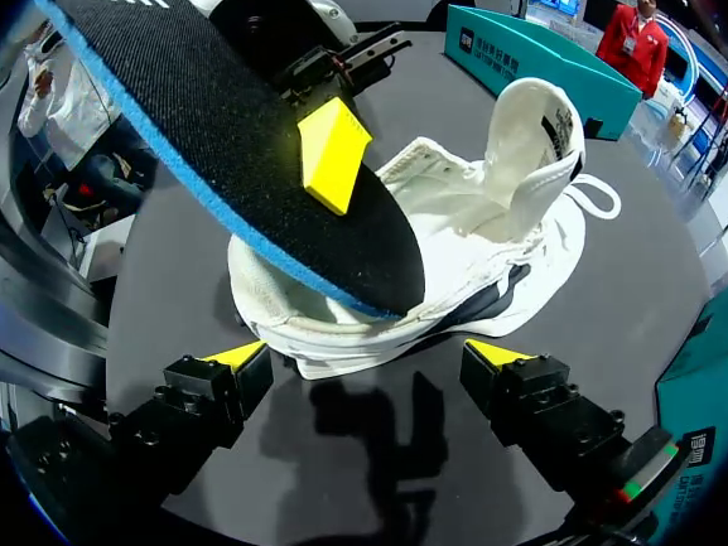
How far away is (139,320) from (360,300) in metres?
0.280

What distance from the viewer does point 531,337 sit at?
19.3 centimetres

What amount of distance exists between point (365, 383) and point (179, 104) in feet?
0.642

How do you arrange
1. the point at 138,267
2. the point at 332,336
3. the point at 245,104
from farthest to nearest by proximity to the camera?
the point at 138,267 → the point at 332,336 → the point at 245,104

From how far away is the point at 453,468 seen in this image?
0.154m

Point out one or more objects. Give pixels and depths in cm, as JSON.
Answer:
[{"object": "raised insole", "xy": [228, 149], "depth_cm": 5.3}, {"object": "shoe", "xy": [487, 256], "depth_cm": 10.4}]

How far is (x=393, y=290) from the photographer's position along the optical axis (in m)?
0.106

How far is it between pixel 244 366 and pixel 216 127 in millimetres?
76

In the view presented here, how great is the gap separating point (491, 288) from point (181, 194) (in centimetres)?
37.0

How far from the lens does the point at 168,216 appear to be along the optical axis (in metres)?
0.274

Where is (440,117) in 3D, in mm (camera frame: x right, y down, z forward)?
(112, -222, 328)

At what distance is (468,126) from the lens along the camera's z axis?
31.7cm

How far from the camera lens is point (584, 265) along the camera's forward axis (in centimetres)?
21.6

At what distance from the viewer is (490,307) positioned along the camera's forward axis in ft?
0.531

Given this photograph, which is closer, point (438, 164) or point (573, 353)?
point (438, 164)

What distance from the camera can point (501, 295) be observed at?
15.3 centimetres

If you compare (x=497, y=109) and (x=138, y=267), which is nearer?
(x=497, y=109)

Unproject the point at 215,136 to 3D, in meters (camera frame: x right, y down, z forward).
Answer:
(-0.034, -0.031, 0.049)
